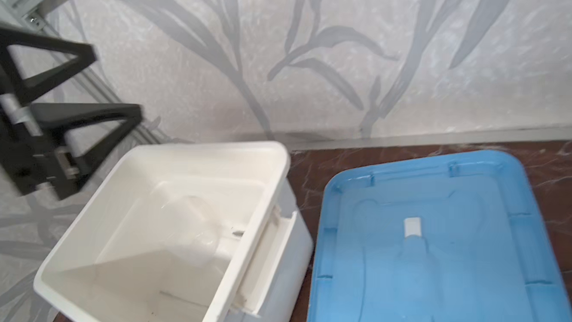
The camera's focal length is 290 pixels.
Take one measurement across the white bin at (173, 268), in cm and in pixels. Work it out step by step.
Physical span: about 34.3 cm
Edges: (105, 179), (289, 316)
Span in pixels = sqrt((289 - 105)^2 + (316 - 179)^2) = 229 px
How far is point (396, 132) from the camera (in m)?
0.498
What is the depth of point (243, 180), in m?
0.384
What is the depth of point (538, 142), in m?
0.371
